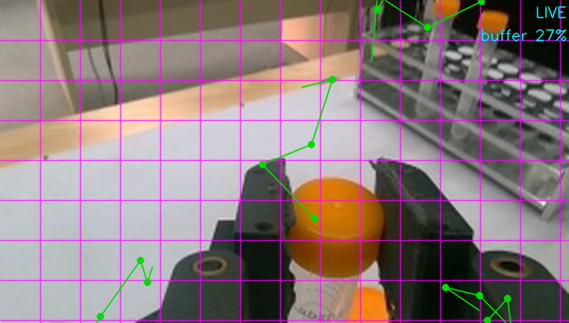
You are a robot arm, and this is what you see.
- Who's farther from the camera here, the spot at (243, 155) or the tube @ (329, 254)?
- The spot at (243, 155)
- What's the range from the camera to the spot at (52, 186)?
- 37 centimetres
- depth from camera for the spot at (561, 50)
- 119 centimetres
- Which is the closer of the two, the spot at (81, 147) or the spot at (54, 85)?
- The spot at (81, 147)
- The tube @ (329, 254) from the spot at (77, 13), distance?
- 157 centimetres
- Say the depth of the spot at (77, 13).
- 143 centimetres
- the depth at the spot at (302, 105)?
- 50 centimetres
